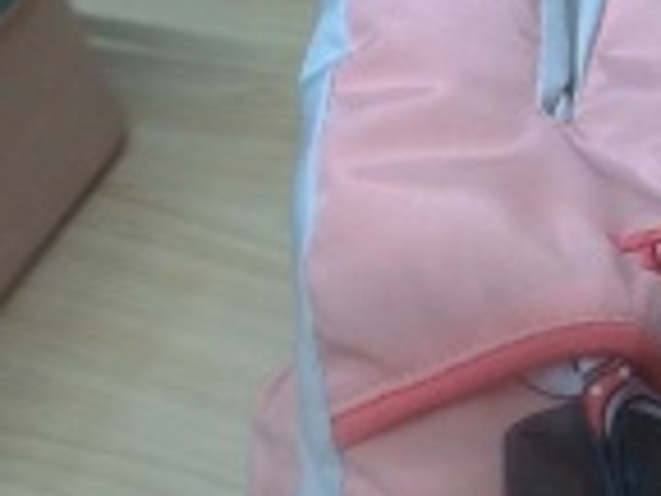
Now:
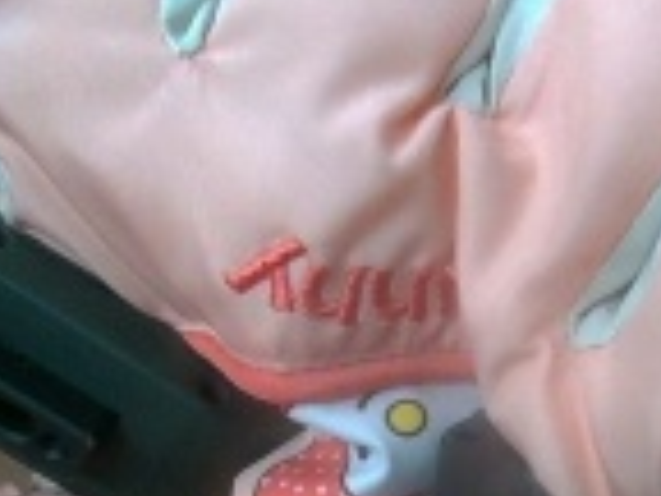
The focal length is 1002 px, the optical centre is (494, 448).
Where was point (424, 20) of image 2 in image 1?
moved
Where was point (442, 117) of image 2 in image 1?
moved
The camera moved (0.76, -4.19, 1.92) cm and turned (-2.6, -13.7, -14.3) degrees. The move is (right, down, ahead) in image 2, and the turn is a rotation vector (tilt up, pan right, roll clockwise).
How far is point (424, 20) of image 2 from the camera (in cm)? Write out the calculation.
In image 1: it moved, so can't triangulate
Depth by eye ≈ 7.8 cm
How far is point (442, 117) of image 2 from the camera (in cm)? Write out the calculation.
In image 1: it moved, so can't triangulate
Depth by eye ≈ 8.1 cm
